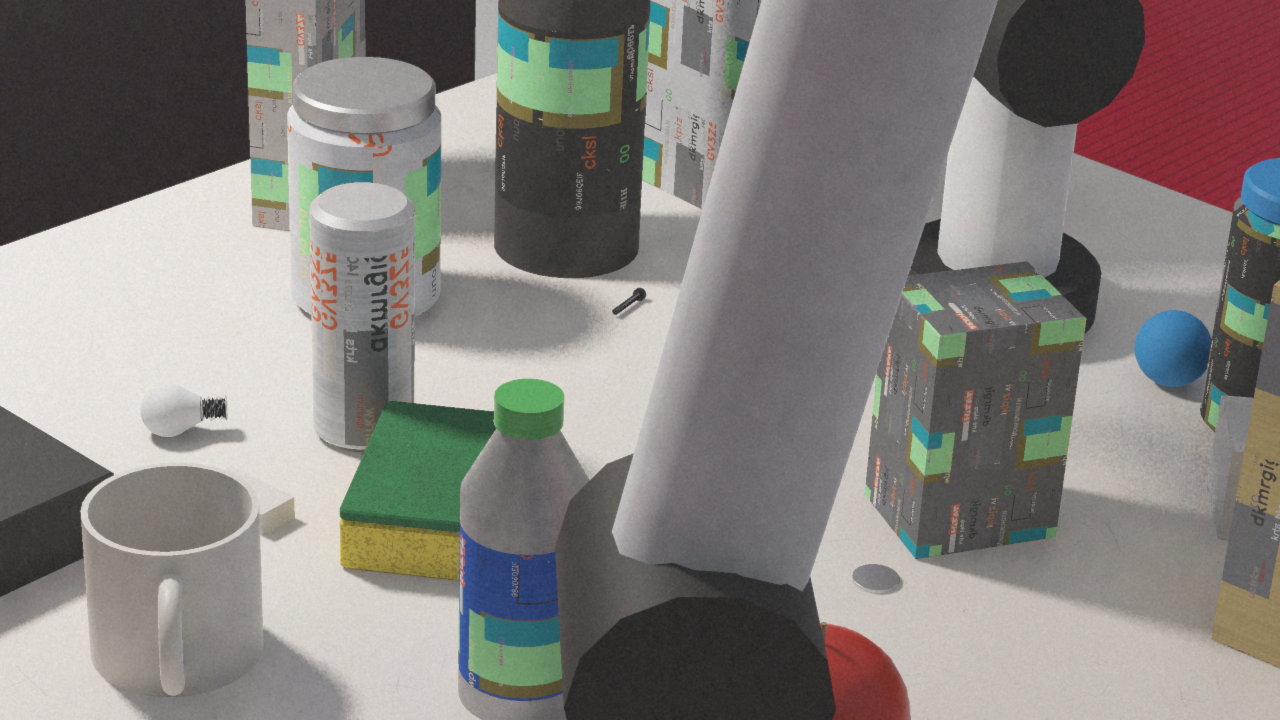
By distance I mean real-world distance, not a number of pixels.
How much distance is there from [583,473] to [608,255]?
17.14 inches

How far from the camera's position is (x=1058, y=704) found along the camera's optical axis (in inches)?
47.58

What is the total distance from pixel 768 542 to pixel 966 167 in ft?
2.004

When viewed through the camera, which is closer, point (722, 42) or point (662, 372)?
point (662, 372)

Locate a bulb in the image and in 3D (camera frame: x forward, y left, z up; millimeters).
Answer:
[178, 409], at (1369, 239, -26)

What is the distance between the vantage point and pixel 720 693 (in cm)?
92.6

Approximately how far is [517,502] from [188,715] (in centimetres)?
18.4

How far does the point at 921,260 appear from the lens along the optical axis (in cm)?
152.7

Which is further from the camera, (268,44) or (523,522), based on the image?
(268,44)

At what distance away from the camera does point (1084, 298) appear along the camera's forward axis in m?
1.505

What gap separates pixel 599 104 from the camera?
1515 mm

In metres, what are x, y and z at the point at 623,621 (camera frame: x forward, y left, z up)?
(0.909, 0.006, -0.090)

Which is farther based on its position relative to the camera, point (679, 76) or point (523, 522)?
point (679, 76)

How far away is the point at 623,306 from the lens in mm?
1526

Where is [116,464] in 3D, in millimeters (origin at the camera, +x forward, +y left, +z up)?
(1358, 269, -54)

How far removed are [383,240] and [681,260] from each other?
31.3 cm

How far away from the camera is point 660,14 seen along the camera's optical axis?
162.9cm

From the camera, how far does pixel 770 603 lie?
914mm

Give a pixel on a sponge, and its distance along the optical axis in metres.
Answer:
(412, 490), 1.283 metres
